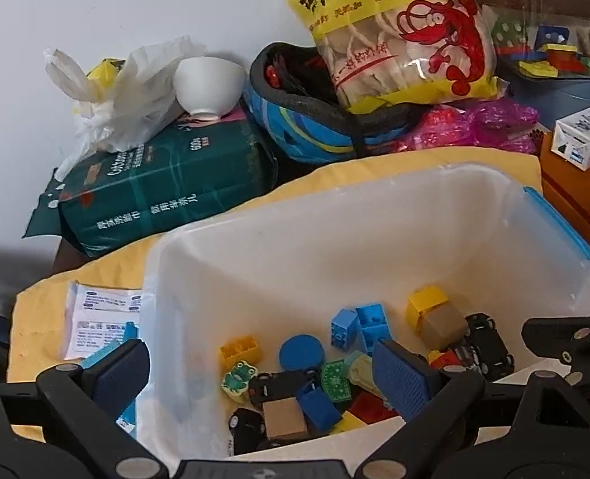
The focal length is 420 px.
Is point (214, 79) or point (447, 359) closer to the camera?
point (447, 359)

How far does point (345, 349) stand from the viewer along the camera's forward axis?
35.1cm

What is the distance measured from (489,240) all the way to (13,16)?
67.8cm

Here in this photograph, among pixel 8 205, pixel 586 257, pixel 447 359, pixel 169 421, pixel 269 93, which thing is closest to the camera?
pixel 169 421

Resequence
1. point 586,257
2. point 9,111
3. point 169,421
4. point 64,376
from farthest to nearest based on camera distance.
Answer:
point 9,111 > point 586,257 > point 169,421 > point 64,376

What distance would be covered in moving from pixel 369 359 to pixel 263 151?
29.1 cm

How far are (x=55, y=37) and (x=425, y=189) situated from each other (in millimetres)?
556

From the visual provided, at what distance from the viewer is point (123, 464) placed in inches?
2.26

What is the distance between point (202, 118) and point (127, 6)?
210 millimetres

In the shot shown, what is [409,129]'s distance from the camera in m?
0.500

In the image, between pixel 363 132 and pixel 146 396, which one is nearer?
pixel 146 396

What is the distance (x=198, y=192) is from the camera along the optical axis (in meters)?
0.496

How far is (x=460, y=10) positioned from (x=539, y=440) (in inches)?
19.78

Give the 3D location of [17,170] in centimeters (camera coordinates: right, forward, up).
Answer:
(-48.3, 60.7, 12.6)

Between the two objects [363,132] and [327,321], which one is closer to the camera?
[327,321]

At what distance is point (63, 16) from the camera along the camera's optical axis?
18.81 inches

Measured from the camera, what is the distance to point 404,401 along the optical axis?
0.113 metres

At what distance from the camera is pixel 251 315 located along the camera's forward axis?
347 mm

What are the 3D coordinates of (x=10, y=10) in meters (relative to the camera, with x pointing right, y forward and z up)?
(-0.412, 0.441, 0.350)

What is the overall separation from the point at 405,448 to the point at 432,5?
1.654 ft

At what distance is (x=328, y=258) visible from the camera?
326 mm

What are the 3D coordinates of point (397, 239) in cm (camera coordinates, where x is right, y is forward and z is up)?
(8.2, 32.9, 0.0)

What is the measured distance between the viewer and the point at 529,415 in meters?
0.071
